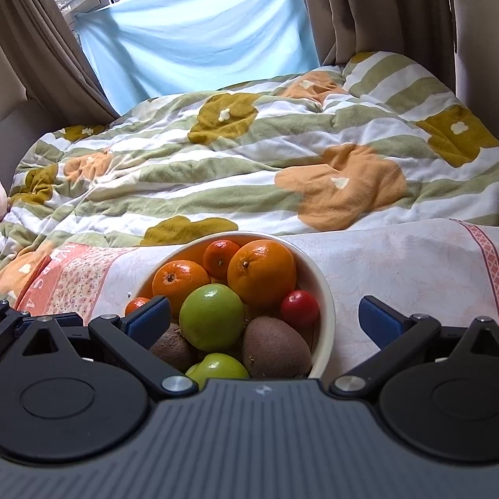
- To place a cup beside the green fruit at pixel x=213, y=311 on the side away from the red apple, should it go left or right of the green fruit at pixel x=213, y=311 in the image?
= left
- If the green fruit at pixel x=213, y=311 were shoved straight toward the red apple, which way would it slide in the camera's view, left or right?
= right
